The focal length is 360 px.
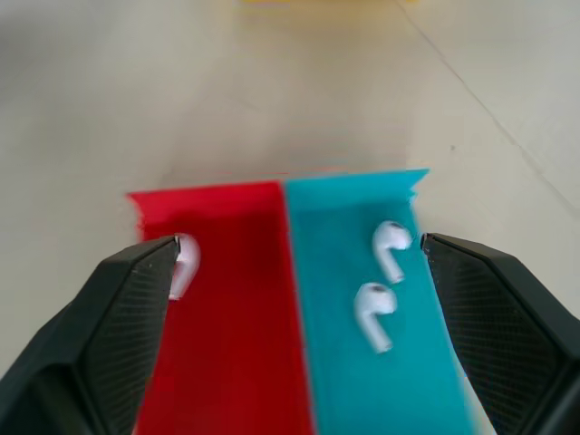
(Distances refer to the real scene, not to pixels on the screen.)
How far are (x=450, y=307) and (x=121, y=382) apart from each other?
75mm

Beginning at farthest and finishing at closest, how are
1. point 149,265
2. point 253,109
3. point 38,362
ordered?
point 253,109, point 149,265, point 38,362

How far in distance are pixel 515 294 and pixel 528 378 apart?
0.014 metres

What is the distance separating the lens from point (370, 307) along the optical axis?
0.172m

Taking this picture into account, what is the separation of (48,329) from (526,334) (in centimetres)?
8.3

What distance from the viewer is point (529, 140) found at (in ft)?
0.828

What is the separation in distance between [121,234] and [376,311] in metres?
0.134

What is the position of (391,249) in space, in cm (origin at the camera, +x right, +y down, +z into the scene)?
(6.0, 1.8, 20.1)

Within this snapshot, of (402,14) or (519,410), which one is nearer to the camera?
(519,410)

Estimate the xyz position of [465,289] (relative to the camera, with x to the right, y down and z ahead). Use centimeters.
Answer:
(4.1, 1.6, 8.1)

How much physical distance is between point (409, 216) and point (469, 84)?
0.426 feet

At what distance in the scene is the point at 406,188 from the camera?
20.8 centimetres

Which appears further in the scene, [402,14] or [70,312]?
[402,14]

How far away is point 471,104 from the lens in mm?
258

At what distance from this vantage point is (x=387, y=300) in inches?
6.78

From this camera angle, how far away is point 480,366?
75 mm

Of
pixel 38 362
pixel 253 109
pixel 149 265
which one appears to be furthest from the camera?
pixel 253 109

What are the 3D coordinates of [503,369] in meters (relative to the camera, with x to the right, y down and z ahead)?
(0.041, 0.029, 0.067)

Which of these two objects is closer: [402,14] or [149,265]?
[149,265]

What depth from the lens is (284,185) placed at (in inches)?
7.16

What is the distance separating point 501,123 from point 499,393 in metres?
0.241

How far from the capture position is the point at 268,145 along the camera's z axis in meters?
0.223

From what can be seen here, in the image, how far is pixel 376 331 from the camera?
0.171 metres
